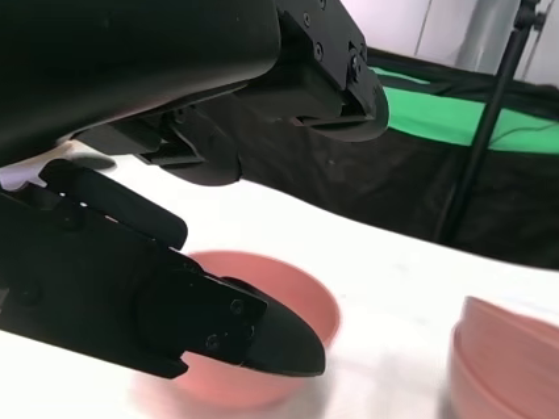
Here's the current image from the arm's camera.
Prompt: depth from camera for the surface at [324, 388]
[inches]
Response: I'd estimate 13.4 inches.

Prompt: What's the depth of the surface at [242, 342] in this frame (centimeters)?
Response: Around 11.0 centimeters.

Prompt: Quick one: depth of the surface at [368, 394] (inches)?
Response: The depth is 13.5 inches.

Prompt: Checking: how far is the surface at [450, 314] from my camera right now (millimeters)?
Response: 458 millimeters from the camera.

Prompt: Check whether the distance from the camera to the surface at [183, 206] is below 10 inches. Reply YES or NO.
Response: NO.

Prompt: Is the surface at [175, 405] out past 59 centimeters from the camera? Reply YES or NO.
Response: NO.

